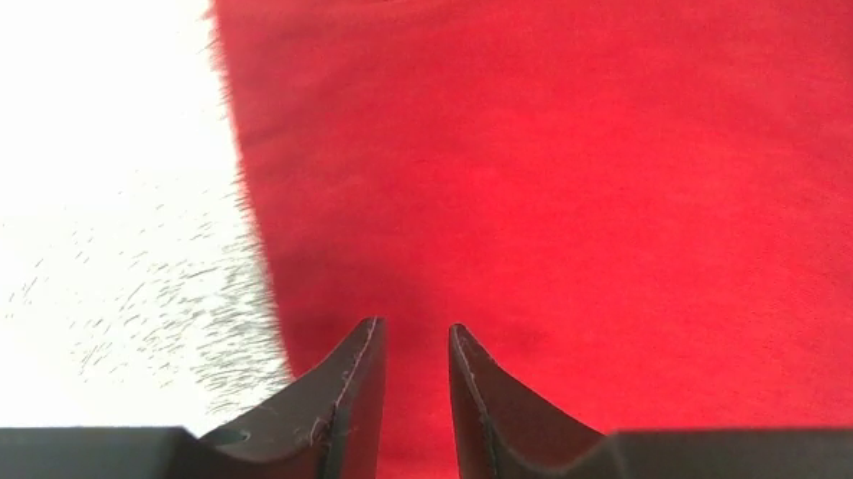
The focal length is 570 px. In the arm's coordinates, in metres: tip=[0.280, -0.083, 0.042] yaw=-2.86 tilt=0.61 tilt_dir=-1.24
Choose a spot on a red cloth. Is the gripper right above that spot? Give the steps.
Red cloth: at (593, 140)
Where the gripper would land: (415, 302)
Gap right in the image ≈ 0.049 m
Gap up in the image ≈ 0.050 m
Image right, in the arm's axes = (cos(yaw), sin(yaw)) = (cos(-2.86), sin(-2.86)) = (-0.961, -0.278)
Image up, in the arm's axes = (-sin(yaw), cos(yaw)) = (0.278, -0.961)
Move = gap right * image right + gap up * image up = 0.049 * (-0.961, -0.278) + 0.050 * (0.278, -0.961) = (-0.033, -0.062) m
Goal = tip + move = (0.280, -0.083) + (-0.033, -0.062) = (0.247, -0.145) m
Length of the move = sqrt((-0.033)^2 + (-0.062)^2) = 0.070 m
Lined up (within 0.02 m)? 0.070 >= 0.02, so no
